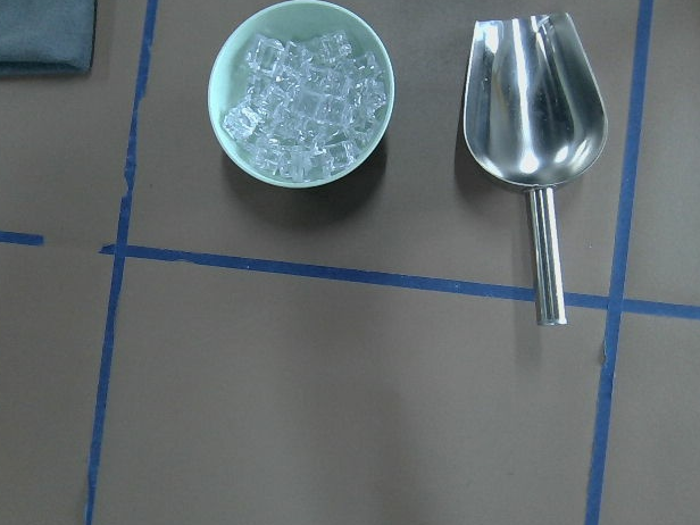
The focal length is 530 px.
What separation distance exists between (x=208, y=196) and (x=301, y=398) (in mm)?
184

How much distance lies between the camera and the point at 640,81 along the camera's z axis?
0.400m

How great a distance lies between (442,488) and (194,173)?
0.323 metres

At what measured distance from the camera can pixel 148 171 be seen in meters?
0.446

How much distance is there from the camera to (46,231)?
1.495 feet

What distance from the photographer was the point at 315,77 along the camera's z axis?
1.294 feet

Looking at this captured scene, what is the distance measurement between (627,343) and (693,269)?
0.240ft

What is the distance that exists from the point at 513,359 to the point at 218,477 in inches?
10.06

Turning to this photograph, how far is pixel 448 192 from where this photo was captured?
41.5 cm

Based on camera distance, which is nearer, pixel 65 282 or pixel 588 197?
pixel 588 197

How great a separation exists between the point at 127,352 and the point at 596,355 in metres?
0.376

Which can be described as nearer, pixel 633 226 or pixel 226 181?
pixel 633 226

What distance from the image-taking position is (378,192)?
42.1 cm

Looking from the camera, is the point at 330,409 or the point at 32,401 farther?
the point at 32,401

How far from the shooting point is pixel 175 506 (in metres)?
0.433

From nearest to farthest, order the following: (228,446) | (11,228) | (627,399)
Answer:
(627,399) < (228,446) < (11,228)

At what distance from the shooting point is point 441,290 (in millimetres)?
413

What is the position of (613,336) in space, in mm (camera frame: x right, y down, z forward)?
(198, 56, 397)

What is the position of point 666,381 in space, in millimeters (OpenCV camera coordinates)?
(236, 89, 391)

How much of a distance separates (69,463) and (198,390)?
0.131 metres

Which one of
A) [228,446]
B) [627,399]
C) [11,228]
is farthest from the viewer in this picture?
[11,228]

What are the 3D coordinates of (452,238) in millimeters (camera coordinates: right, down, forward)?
(81, -19, 413)

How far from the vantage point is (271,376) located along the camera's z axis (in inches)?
16.81
